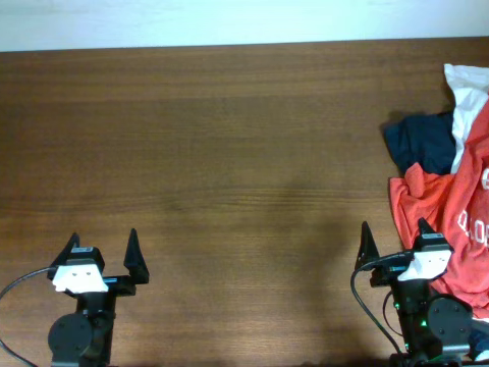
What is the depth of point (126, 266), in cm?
70.4
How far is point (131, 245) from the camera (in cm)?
73.0
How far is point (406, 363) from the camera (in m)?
0.654
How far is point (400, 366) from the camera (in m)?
0.672
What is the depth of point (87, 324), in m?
0.602
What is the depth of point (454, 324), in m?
0.599
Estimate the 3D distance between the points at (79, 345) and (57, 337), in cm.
3.1
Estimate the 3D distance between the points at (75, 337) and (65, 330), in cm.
1.7
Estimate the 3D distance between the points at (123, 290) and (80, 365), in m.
0.147
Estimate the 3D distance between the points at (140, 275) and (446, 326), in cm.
44.1
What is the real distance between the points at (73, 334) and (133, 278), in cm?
15.4
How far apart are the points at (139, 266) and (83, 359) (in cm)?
15.9
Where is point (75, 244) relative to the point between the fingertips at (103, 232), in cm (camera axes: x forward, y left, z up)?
0.1, 4.6, -1.9
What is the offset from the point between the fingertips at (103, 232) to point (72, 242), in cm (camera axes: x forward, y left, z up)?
-1.0, 4.7, -1.4
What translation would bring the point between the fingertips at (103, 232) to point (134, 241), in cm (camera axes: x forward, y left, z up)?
-1.0, -5.4, -1.2
